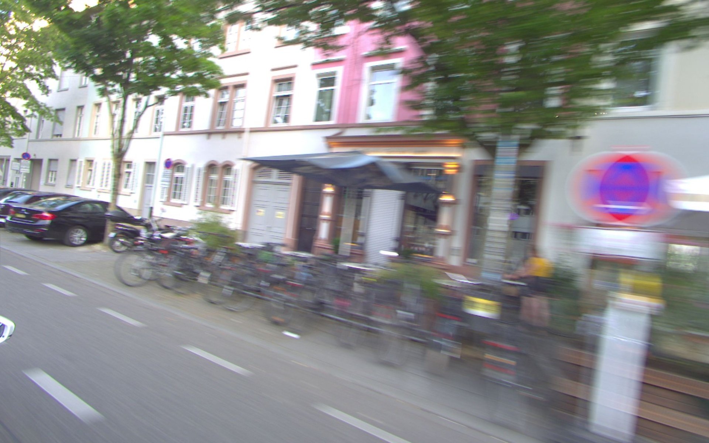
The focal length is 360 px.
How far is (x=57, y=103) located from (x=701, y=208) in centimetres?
3267

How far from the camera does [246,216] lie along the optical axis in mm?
14655

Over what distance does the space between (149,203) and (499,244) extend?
18.3 meters

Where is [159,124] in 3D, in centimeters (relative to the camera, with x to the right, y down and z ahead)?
(-997, -522, 1848)

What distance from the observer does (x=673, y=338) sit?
2.70 metres

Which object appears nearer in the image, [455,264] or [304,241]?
[455,264]

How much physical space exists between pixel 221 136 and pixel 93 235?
6301 millimetres

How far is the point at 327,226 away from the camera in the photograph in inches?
483

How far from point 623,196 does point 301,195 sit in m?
11.2

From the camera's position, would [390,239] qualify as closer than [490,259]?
No

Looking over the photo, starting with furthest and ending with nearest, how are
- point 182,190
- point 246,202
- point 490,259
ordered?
point 182,190 → point 246,202 → point 490,259

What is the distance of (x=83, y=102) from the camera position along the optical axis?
892 inches

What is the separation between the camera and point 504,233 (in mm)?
5289

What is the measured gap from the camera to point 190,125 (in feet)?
54.8

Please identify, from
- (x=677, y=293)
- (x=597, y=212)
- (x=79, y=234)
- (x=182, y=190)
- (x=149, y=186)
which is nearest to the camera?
(x=597, y=212)

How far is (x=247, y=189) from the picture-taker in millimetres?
14594

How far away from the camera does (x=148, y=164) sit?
18705mm

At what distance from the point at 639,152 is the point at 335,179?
201 inches

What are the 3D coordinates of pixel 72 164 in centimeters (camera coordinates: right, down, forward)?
(-1800, -413, 2316)

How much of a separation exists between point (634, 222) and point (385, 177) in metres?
5.13

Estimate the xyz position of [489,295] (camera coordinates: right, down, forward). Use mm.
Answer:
(1667, 768, 4541)

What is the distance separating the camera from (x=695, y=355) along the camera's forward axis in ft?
10.3

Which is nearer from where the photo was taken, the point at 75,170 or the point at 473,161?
the point at 473,161
